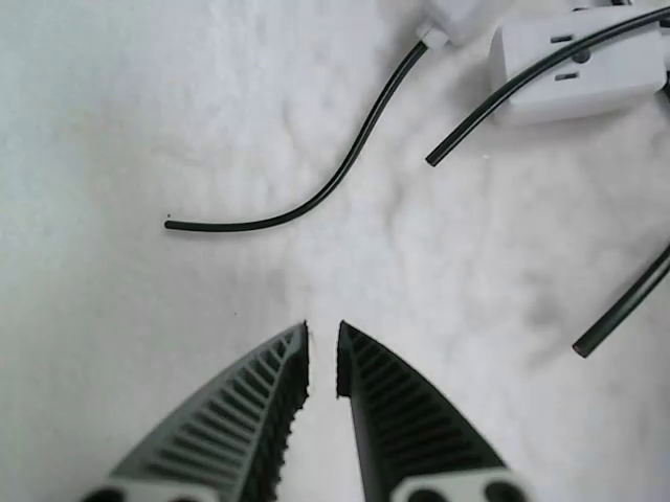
Is there a white outlet socket in this image?
Yes.
